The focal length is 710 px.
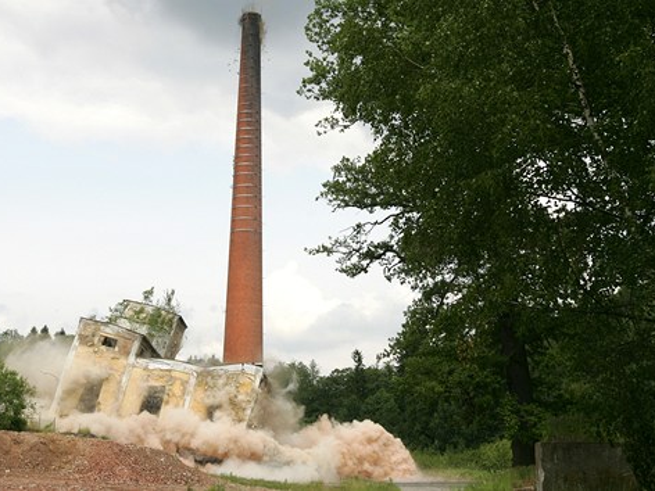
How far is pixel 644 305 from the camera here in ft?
33.1

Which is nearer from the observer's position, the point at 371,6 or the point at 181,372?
the point at 371,6

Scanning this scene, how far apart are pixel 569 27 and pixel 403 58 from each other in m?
4.72

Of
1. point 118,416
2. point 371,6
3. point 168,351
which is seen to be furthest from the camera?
point 168,351

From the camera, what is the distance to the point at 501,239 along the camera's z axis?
11.2 m

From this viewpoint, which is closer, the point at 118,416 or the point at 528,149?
the point at 528,149

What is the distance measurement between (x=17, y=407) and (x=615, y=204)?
21693 mm

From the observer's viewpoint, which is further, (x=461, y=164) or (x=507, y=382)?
(x=507, y=382)

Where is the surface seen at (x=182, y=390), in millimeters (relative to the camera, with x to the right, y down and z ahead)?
(-6329, 6328, 31032)

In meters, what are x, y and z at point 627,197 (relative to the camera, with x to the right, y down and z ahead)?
(4.18, -0.67, 10.05)

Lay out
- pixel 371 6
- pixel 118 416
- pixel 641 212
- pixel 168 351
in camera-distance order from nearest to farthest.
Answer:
pixel 641 212 → pixel 371 6 → pixel 118 416 → pixel 168 351

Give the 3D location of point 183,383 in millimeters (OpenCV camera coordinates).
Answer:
(-6294, 6049, 31158)

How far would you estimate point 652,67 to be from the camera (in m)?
9.52

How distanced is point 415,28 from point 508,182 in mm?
5405

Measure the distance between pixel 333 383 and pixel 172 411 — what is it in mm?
48191

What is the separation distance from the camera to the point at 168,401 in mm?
30800

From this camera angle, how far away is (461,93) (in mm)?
11020

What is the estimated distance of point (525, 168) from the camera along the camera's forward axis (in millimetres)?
11027

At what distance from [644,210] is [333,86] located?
12.2m

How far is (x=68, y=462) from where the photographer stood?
20518mm

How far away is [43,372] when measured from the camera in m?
34.6

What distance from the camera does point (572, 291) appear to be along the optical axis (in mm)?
10477

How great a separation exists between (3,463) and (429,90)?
53.1ft
